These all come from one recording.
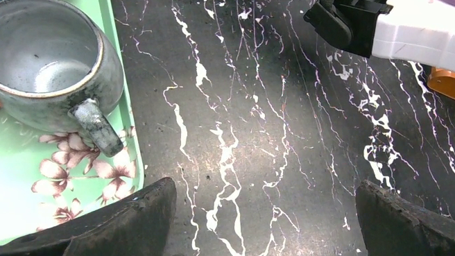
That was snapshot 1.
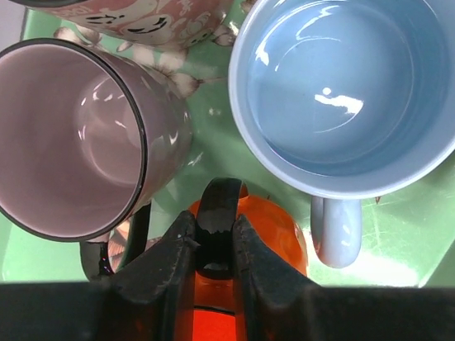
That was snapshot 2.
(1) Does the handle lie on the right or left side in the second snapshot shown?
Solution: Right.
